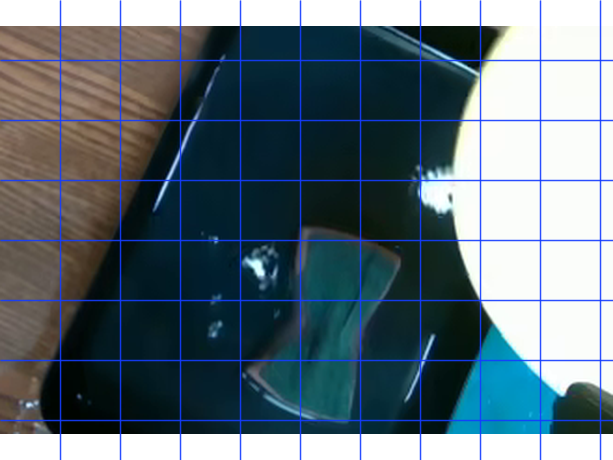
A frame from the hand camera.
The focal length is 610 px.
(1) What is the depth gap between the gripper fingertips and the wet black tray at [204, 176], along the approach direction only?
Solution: 0.225 meters
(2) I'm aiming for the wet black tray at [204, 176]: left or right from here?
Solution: left
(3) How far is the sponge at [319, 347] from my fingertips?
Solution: 0.213 meters
